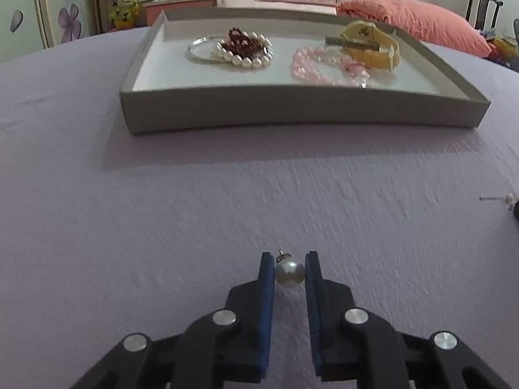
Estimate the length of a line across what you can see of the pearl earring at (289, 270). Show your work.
Actual size ≈ 1.4 cm
Edge pixels: (287, 287), (291, 256)
Size in pixels = √((291 − 287)² + (287 − 256)²) = 31 px
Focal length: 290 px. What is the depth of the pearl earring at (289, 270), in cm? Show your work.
Depth = focal length × actual size / size in pixels = 290 × 1.4 / 31 = 13.1 cm
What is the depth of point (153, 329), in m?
0.105
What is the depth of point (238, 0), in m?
1.427
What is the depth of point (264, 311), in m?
0.080
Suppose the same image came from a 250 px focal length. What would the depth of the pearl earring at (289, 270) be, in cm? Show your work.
Depth = focal length × actual size / size in pixels = 250 × 1.4 / 31 = 11.3 cm
